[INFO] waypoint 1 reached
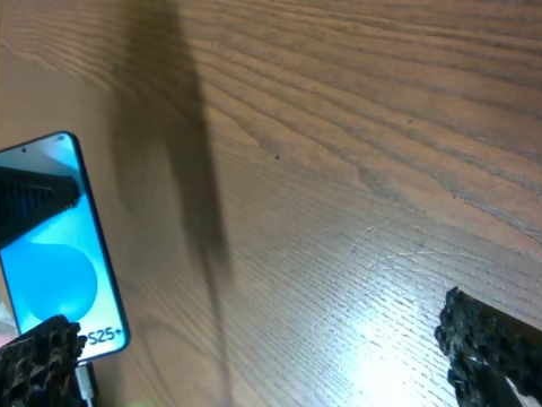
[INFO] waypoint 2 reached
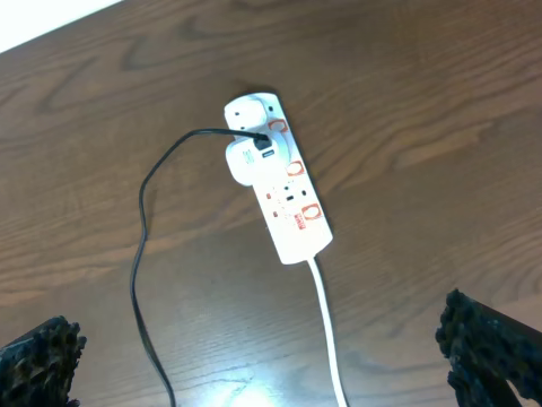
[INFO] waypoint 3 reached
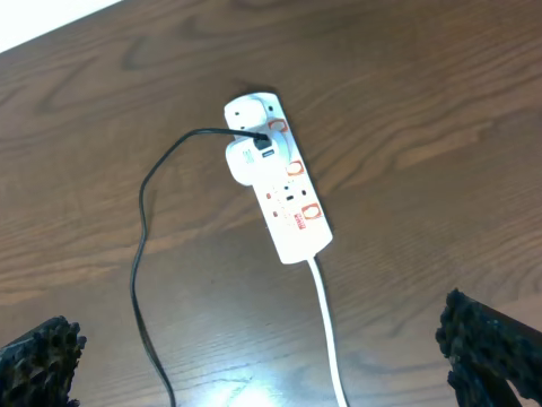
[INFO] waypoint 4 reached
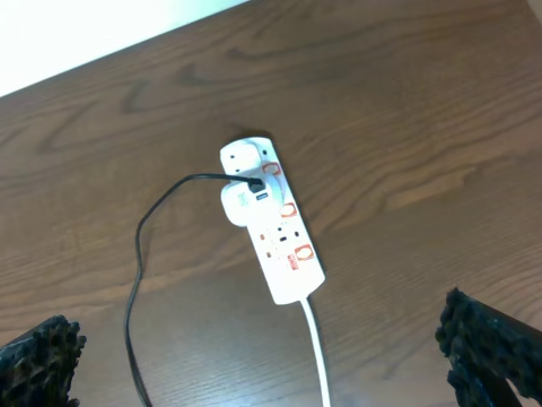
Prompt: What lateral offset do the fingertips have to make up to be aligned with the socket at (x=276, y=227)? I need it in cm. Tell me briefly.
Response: Just about 3.6cm right.

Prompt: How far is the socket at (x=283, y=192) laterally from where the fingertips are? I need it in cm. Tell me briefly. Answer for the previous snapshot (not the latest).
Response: Just about 4.4cm right.

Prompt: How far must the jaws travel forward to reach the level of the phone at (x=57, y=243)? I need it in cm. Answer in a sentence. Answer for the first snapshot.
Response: The phone at (x=57, y=243) is 14.2cm ahead.

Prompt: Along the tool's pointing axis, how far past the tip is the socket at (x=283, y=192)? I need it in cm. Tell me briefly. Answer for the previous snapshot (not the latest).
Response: Roughly 32.1cm ahead of the tips.

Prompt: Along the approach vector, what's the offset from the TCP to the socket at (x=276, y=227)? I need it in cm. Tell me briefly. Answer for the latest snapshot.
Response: Close to 31.5cm.

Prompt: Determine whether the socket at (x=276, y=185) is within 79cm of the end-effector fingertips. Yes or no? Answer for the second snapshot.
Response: Yes

